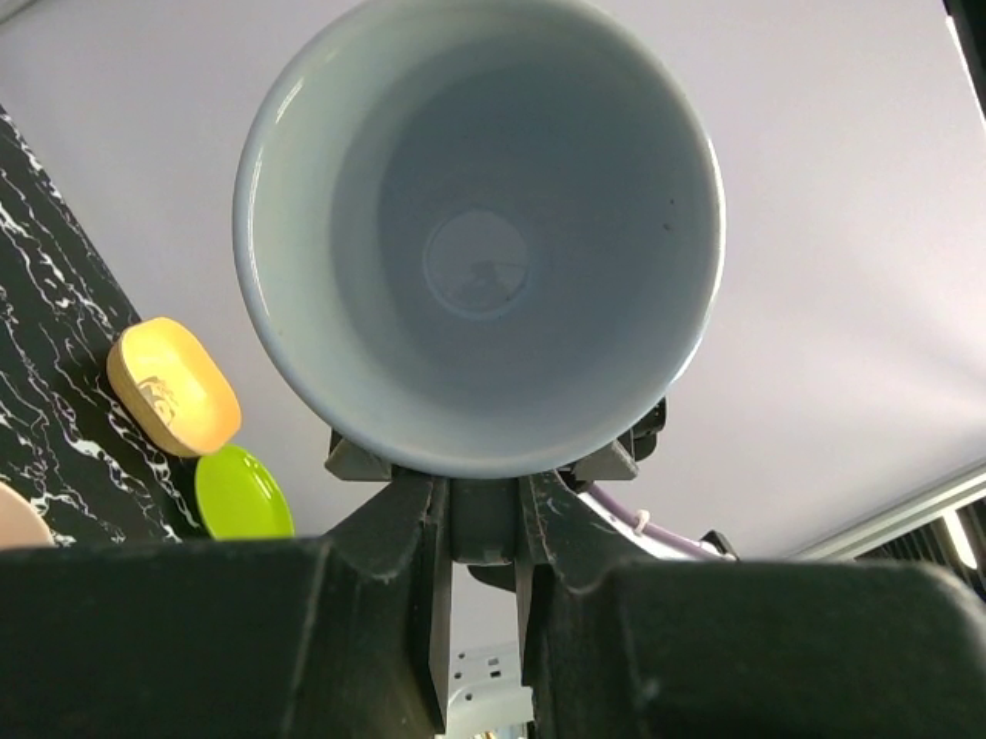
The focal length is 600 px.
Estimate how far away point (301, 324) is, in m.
0.110
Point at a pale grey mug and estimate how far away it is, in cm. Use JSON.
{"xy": [478, 208], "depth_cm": 14.0}
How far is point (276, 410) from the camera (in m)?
0.741
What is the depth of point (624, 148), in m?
0.115
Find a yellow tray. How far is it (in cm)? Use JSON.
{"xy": [165, 377], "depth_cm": 62.2}
